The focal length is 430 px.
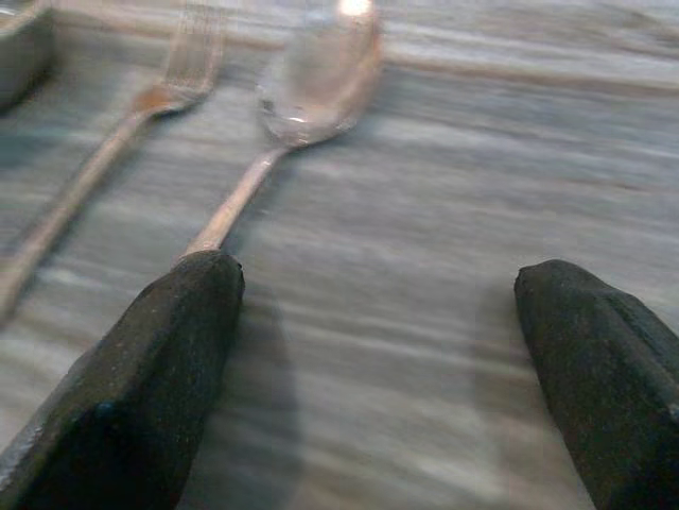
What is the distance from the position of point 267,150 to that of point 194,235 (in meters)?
0.037

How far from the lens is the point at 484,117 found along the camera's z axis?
139mm

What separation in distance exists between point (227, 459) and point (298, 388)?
0.059ft

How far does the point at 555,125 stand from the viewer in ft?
0.443

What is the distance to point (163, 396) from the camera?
6.2 centimetres

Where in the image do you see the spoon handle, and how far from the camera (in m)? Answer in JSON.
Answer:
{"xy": [228, 207], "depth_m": 0.115}

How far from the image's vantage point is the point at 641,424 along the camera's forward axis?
0.190 feet

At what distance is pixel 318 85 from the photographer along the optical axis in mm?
150

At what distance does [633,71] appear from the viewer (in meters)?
0.153

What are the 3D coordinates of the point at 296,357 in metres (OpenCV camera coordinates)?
(-0.009, 0.023, 0.091)

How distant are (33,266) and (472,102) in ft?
0.452

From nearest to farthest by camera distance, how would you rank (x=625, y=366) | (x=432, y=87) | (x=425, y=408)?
(x=625, y=366) → (x=425, y=408) → (x=432, y=87)

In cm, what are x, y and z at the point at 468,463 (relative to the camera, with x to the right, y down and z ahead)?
(2.3, 3.9, 7.6)

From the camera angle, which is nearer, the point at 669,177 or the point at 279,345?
the point at 279,345

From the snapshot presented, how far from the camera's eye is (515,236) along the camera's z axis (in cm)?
10.9

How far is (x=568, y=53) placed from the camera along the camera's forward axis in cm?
16.2

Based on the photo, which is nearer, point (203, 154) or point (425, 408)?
point (425, 408)

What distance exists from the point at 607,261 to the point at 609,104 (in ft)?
0.225
